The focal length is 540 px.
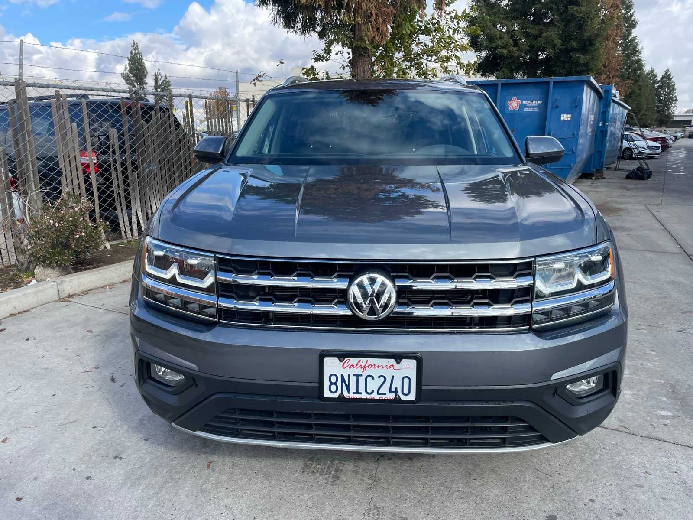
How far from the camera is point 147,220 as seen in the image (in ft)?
23.6

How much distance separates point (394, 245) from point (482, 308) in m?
0.39

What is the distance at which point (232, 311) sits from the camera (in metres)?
2.02

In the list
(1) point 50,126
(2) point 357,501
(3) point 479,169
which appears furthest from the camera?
(1) point 50,126

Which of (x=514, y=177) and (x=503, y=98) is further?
(x=503, y=98)

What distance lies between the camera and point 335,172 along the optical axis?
269cm

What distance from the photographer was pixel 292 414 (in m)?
2.03

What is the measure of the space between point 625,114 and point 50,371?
999 inches

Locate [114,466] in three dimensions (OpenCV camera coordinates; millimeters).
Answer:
(-1061, 946, 2490)

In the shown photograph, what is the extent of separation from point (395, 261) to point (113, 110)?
6217 mm

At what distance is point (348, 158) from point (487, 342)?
1460 millimetres

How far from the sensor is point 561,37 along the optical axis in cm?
2591

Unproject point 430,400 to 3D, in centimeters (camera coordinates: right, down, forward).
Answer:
(29, 49, 191)

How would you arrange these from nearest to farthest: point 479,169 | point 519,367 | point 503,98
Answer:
point 519,367
point 479,169
point 503,98

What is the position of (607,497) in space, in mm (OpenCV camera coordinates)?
(1079, 981, 2242)

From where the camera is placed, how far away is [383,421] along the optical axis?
1987 millimetres

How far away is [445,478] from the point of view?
2.38m

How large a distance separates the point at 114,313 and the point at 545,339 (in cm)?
365

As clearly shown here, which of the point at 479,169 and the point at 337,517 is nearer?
the point at 337,517

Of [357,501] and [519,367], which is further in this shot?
[357,501]

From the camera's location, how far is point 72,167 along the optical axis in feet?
20.0

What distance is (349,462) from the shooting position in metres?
2.50

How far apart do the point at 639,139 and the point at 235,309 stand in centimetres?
3062
